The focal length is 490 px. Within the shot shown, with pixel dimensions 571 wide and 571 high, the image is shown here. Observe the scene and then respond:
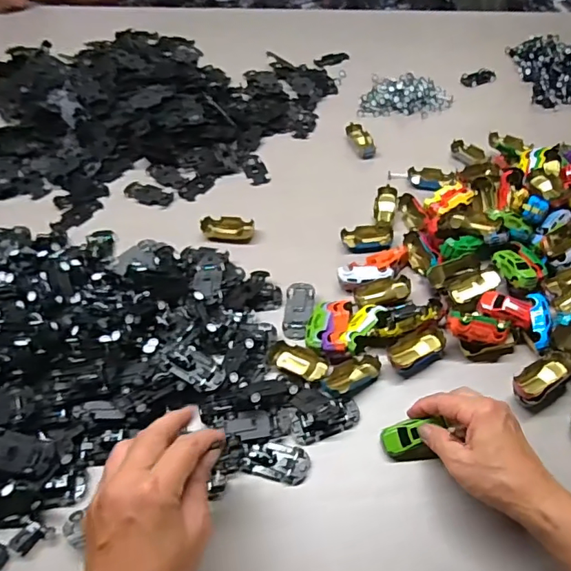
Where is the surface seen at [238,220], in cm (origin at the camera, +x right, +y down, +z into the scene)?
(-4.9, -7.8, 66.1)

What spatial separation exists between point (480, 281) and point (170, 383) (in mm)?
342

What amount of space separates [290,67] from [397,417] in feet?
2.165

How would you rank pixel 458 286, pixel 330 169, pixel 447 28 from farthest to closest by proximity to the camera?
pixel 447 28
pixel 330 169
pixel 458 286

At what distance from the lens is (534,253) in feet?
1.772

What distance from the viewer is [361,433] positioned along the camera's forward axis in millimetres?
458

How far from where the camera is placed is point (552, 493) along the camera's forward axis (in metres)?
0.317

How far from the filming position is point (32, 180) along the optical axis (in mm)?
761

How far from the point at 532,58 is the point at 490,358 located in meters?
0.627

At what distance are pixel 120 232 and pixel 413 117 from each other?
459mm

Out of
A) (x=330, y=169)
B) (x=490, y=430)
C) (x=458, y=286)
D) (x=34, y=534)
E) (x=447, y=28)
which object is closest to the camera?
(x=490, y=430)

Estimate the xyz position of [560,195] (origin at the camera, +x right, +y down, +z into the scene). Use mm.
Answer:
(328, -107, 540)

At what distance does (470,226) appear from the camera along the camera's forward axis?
1.855ft

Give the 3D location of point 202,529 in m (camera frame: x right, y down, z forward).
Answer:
(-0.052, 0.164, 0.337)

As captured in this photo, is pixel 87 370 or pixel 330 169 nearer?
pixel 87 370

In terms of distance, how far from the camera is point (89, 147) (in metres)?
0.769

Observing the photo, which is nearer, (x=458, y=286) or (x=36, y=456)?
(x=36, y=456)

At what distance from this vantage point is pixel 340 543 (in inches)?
15.23

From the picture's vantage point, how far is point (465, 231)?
0.561 metres

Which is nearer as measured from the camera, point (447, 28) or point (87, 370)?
point (87, 370)

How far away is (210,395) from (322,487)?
139 mm

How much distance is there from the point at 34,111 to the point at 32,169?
112mm

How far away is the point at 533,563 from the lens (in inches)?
13.48
